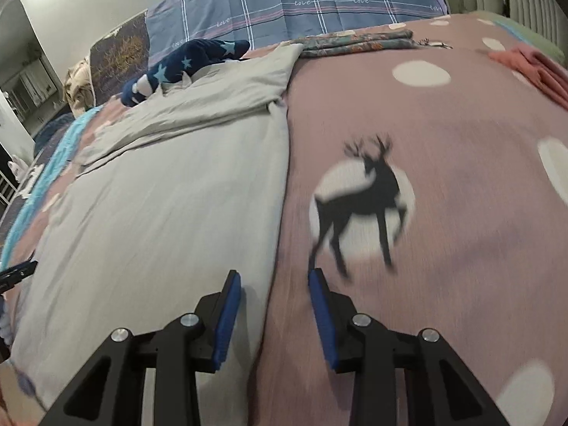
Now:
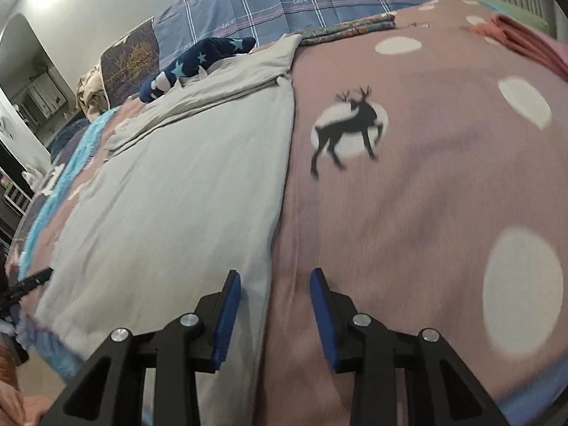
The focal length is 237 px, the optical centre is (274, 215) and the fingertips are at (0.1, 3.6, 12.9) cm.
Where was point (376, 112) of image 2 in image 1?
[398, 183]
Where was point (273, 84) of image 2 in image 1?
[264, 111]
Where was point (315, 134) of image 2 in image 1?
[314, 210]
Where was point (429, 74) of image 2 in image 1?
[462, 124]
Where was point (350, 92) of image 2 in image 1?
[364, 142]
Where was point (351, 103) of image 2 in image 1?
[365, 161]
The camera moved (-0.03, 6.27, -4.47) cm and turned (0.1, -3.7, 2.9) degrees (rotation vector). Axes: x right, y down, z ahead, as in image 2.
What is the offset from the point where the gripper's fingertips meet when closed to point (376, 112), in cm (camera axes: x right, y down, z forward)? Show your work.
In image 1: (398, 183)
Lens distortion: too large to triangulate
Depth by eye ≈ 17.3 cm
Right of the camera ≈ 8.6 cm
Down from the camera ≈ -8.7 cm
From the fingertips = (right, down, depth) − fingertips = (8.6, -8.7, 17.3) − (0.1, 3.6, 12.9) = (8.5, -12.3, 4.4) cm
Would the fingertips close on that exact spot? no
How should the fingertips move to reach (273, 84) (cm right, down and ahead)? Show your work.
In image 1: (264, 111)
Lens distortion: too large to triangulate
Depth by eye ≈ 27.4 cm
Right of the camera ≈ -0.1 cm
Down from the camera ≈ -17.0 cm
From the fingertips = (right, down, depth) − fingertips = (-0.1, -17.0, 27.4) − (0.1, 3.6, 12.9) = (-0.2, -20.6, 14.5) cm
Would the fingertips close on that exact spot? no
